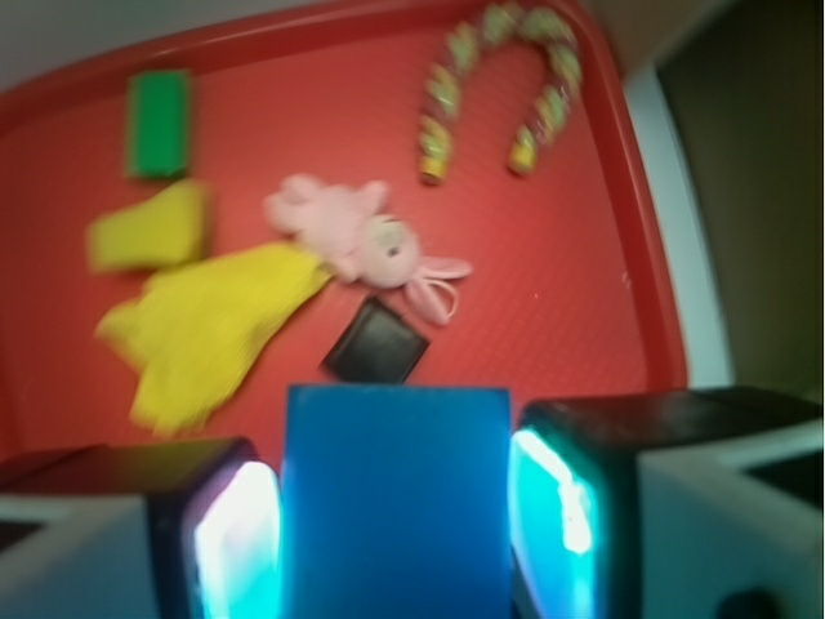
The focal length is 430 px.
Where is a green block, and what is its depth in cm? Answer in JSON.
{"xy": [159, 93], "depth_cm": 21.9}
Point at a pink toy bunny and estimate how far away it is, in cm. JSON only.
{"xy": [370, 248], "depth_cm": 20.5}
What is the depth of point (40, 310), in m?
0.225
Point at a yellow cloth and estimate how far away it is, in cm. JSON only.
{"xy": [204, 319], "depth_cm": 20.6}
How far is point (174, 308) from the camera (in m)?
0.203
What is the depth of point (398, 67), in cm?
24.0
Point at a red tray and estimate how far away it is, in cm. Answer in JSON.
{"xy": [311, 89], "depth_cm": 23.7}
